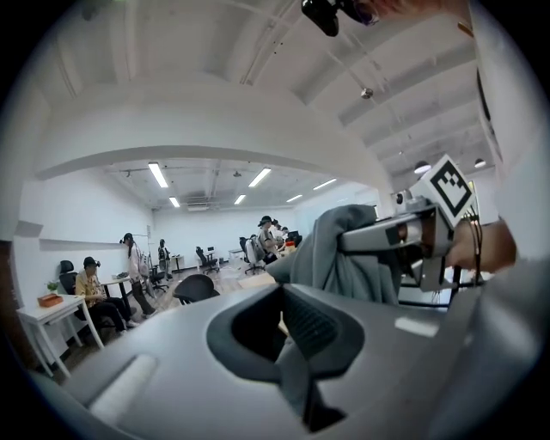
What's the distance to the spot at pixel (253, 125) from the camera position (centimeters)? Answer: 153
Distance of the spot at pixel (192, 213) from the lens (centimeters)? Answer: 566
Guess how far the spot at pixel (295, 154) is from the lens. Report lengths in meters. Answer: 1.89
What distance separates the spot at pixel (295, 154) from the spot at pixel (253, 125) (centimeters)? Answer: 75
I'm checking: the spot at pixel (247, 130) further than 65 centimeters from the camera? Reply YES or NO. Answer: YES
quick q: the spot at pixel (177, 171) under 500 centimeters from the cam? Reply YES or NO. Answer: YES
